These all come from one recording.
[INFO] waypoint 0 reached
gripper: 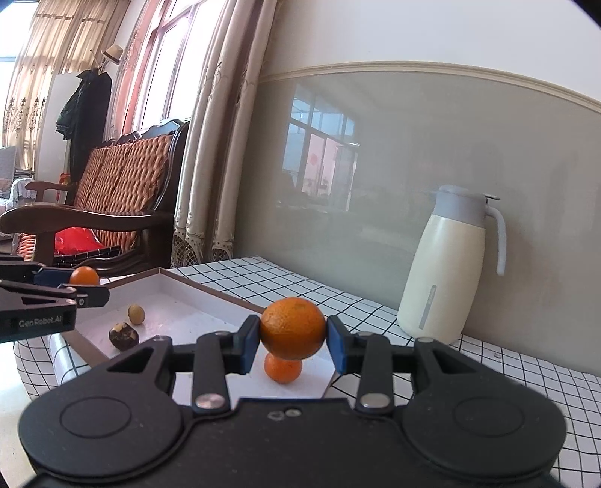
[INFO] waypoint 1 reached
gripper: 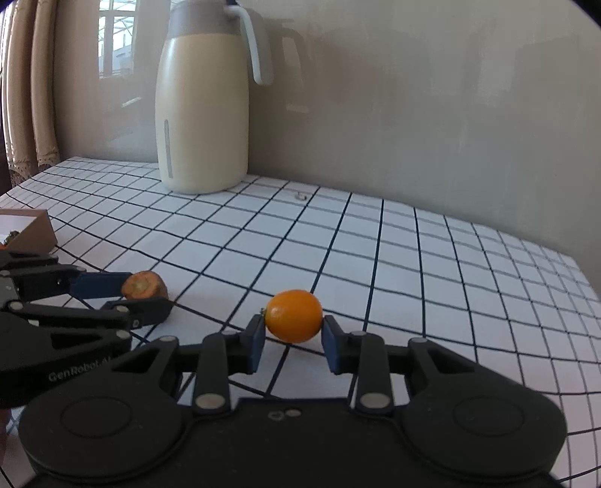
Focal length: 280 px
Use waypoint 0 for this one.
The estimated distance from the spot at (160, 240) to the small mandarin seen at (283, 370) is 735 mm.
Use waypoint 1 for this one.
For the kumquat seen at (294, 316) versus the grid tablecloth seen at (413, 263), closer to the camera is the kumquat.
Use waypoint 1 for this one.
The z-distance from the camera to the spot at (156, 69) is 388 mm.
